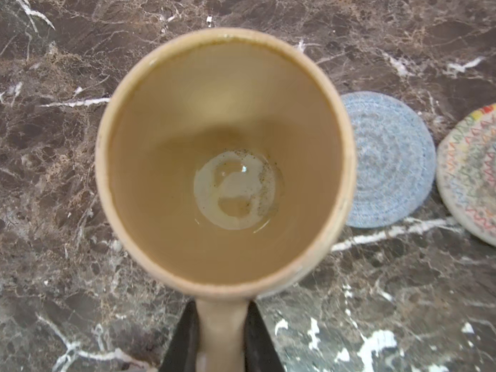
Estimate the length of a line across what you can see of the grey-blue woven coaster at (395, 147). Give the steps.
Physical size: about 9.7 cm
Opposite edges: (386, 95), (392, 222)
Size in the image = sqrt((392 - 386)^2 + (222 - 95)^2) = 127 px
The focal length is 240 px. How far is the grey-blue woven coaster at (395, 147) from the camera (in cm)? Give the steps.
Depth = focal length * physical size / size in the image = 240 * 9.7 / 127 = 18.3 cm
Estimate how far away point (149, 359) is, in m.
0.198
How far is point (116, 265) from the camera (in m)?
0.216
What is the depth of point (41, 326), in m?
0.218
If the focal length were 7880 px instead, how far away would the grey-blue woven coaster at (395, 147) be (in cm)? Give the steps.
Depth = focal length * physical size / size in the image = 7880 * 9.7 / 127 = 601.9 cm
